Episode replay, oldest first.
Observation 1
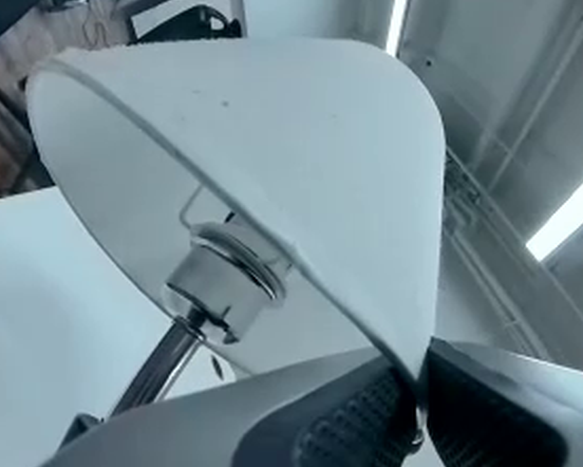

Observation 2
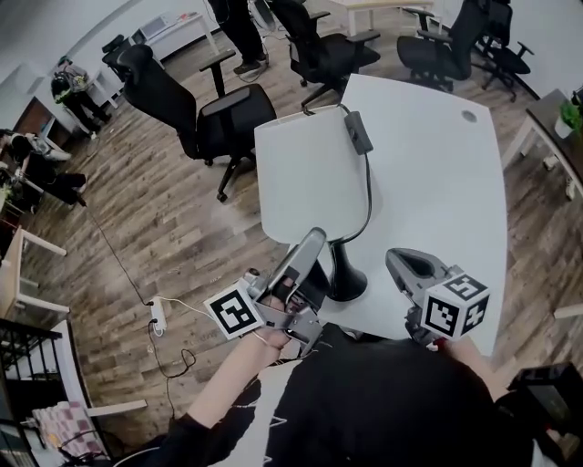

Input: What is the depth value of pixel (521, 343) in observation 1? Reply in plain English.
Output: I'd estimate 247 cm.
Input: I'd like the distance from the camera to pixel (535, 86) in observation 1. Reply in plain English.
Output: The depth is 204 cm.
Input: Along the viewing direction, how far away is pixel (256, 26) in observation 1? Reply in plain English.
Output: About 374 cm from the camera.
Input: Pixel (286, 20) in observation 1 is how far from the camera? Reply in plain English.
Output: It's about 374 cm away.
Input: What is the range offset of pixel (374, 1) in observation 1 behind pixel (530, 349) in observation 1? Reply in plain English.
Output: Approximately 108 cm.
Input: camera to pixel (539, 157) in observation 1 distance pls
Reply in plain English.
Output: Approximately 239 cm.
